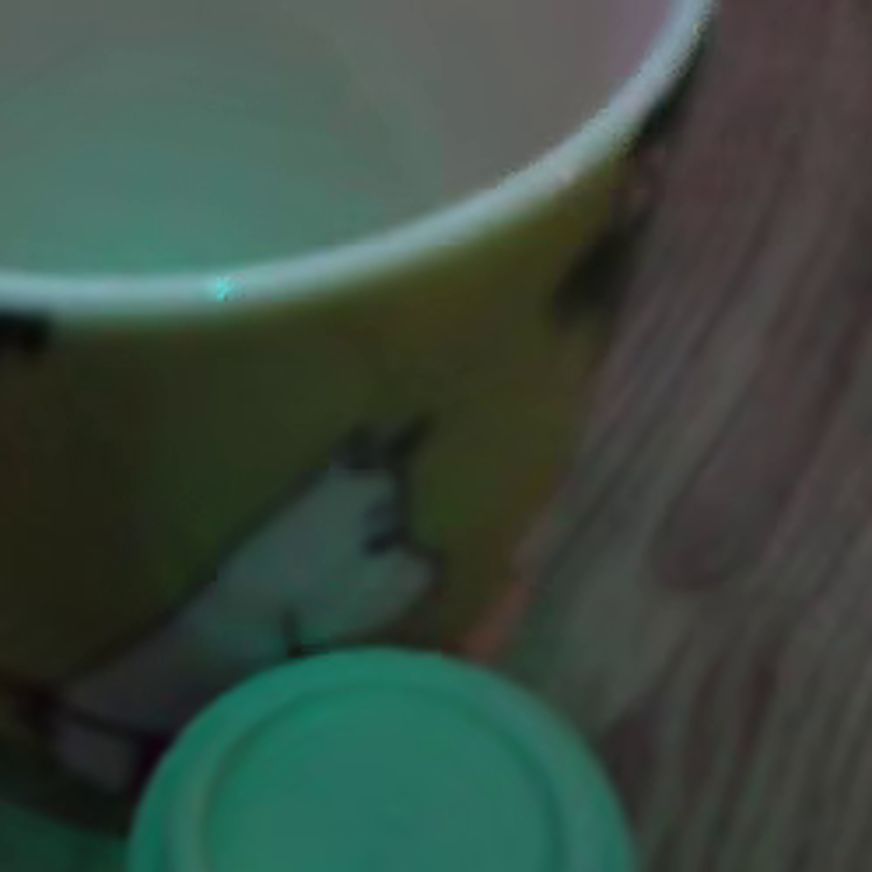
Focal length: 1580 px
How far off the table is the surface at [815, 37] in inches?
0.0
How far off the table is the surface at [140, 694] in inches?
1.3
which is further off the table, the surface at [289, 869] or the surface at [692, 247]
surface at [289, 869]
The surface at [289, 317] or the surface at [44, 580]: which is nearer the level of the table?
surface at [44, 580]
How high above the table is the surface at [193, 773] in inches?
1.7
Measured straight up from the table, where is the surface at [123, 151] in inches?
1.2
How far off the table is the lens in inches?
5.6
